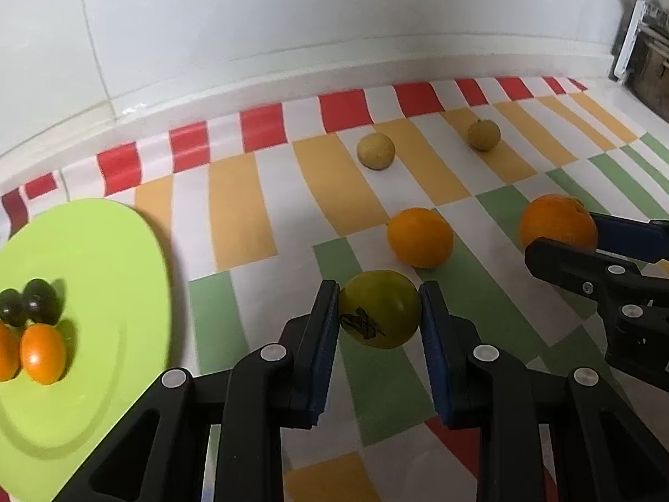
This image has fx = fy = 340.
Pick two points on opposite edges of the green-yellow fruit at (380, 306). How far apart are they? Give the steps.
Real span ≈ 2.8 cm
Opposite edges: (380, 269), (380, 349)
Span in pixels = 349 − 269 = 80 px
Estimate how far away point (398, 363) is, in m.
0.147
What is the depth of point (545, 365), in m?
0.144
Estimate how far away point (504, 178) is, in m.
0.248
